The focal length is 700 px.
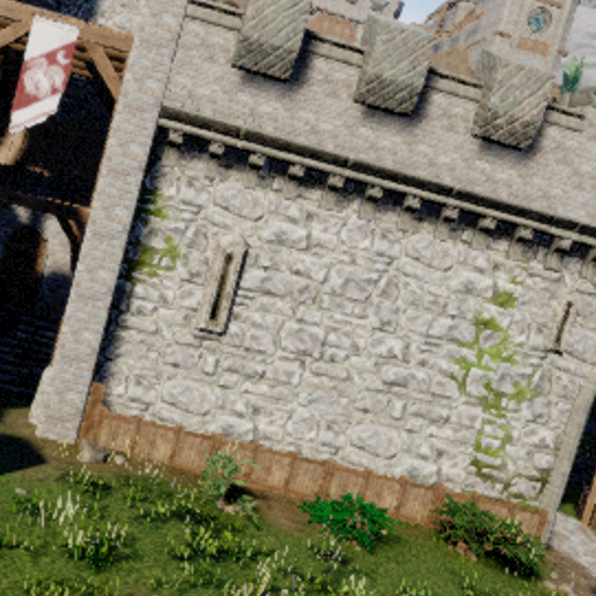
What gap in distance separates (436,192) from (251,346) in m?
5.83

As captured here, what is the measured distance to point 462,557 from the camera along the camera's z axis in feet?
58.8

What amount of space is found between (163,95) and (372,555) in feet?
37.0

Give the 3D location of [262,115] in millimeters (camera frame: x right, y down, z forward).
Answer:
(-892, -4266, 16443)

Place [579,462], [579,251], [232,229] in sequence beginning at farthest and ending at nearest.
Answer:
[579,462] > [579,251] > [232,229]

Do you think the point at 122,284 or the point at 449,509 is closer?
the point at 122,284

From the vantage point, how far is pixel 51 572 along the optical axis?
1050 cm

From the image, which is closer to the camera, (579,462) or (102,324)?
(102,324)

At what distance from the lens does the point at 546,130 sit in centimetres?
1836

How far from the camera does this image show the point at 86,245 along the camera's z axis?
15.7m

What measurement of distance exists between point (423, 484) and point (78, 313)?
32.4 feet

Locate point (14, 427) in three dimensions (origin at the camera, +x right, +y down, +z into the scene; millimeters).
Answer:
(-6802, 3121, 15995)

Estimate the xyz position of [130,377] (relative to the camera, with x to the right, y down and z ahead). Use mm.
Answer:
(-4142, 1943, 16883)

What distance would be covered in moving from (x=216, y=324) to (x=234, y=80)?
5.79 m

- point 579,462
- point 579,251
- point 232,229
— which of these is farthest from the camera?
point 579,462

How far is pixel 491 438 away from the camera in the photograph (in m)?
19.6

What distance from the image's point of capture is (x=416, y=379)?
1889 centimetres

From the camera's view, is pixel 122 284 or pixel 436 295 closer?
pixel 122 284

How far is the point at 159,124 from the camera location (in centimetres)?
1588

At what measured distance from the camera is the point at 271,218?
682 inches

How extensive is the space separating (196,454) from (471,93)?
10.9 m

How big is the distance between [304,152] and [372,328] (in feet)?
15.7

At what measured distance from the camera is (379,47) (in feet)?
53.9
